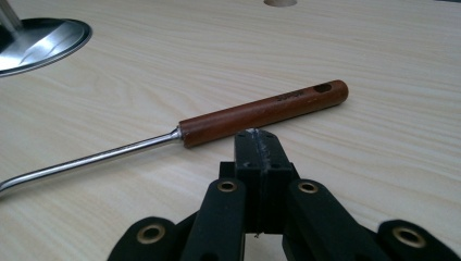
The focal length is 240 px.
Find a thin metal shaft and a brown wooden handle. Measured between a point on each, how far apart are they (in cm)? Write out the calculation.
Thin metal shaft: pixel (172, 138), depth ≈ 15.1 cm
Brown wooden handle: pixel (215, 125), depth ≈ 15.3 cm
Gap across the image ≈ 2.9 cm
Depth gap = 15.3 - 15.1 = 0.2 cm
Distance = sqrt(gap across the image^2 + depth gap^2) = sqrt(2.9^2 + 0.2^2) = 2.9 cm
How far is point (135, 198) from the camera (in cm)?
13.4
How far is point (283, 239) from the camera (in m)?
0.07
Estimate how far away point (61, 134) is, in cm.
17.3
